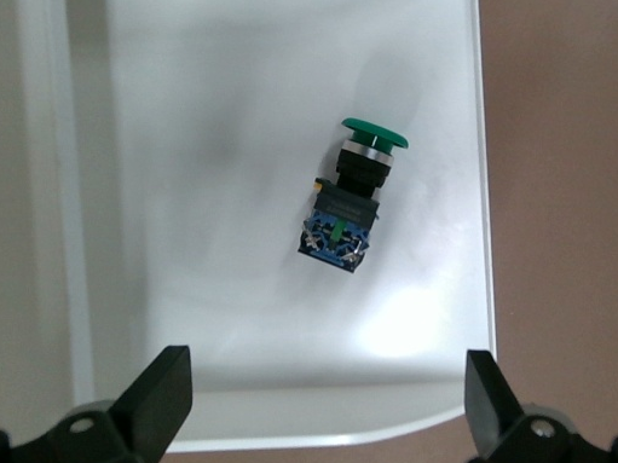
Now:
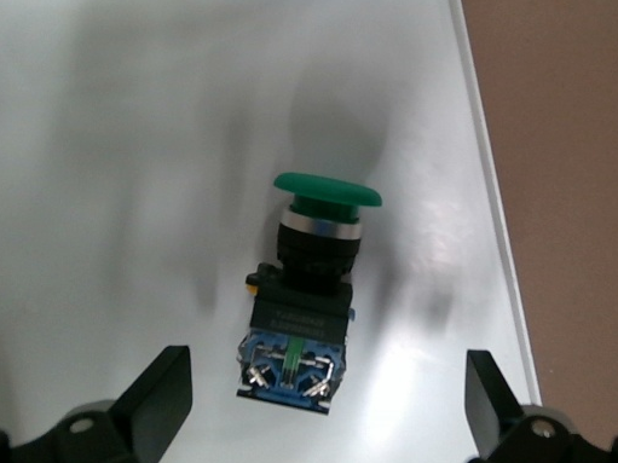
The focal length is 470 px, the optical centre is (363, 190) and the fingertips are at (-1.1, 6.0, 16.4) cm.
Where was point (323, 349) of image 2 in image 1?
[357, 231]
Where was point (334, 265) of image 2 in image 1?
[372, 178]
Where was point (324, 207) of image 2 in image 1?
[372, 141]
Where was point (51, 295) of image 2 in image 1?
[181, 176]
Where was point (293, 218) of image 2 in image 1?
[351, 144]
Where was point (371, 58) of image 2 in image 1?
[413, 56]
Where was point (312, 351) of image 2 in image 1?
[350, 231]
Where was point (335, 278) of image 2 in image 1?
[371, 188]
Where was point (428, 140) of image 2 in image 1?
[444, 116]
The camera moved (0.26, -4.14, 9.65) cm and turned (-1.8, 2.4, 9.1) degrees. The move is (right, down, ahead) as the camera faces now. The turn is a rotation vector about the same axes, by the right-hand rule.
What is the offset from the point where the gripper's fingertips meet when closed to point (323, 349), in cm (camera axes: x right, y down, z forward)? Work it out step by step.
In image 1: (357, 231)
Lens distortion: small
With the camera's turn undone = (357, 231) rotated by (1.8, -2.4, -9.1) degrees = (343, 218)
Disparity in y = 218 − 349 = -131 px
Pixels from centre = 218 − 190 = 28 px
Depth = (focal length × move down − pixels from centre × move ahead) ÷ disparity = (470 × (-4.14) − 28 × 9.65) ÷ (-131) = (-1945.8 − 270.2) ÷ (-131) = -2216 ÷ (-131) = 16.9 cm
Right of the camera = (x − centre x) × depth ÷ focal length = (323 − 363) × 16.9 ÷ 470 = -1.4 cm
Down from the camera = (y − centre y) × depth ÷ focal length = (349 − 190) × 16.9 ÷ 470 = 5.7 cm
Offset = (right, down, depth) − fingertips = (-1.4, 5.7, 16.9) − (-1.1, 6.0, 16.4) = (-0.3, -0.3, 0.5) cm
If I closed now, would that point be between the fingertips? maybe
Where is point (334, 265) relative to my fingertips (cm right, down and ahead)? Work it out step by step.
In image 1: (372, 178)
Lens distortion: small
With the camera's turn undone = (372, 178) rotated by (1.8, -2.4, -9.1) degrees = (349, 164)
Disparity in y = 164 − 265 = -101 px
Pixels from centre = 164 − 190 = -26 px
Depth = (focal length × move down − pixels from centre × move ahead) ÷ disparity = (470 × (-4.14) − (-26) × 9.65) ÷ (-101) = (-1945.8 − (-250.9)) ÷ (-101) = -1694.9 ÷ (-101) = 16.8 cm
Right of the camera = (x − centre x) × depth ÷ focal length = (334 − 363) × 16.8 ÷ 470 = -1.0 cm
Down from the camera = (y − centre y) × depth ÷ focal length = (265 − 190) × 16.8 ÷ 470 = 2.7 cm
Offset = (right, down, depth) − fingertips = (-1.0, 2.7, 16.8) − (-1.1, 6.0, 16.4) = (0.1, -3.3, 0.4) cm
If I closed now, would that point be between the fingertips? no
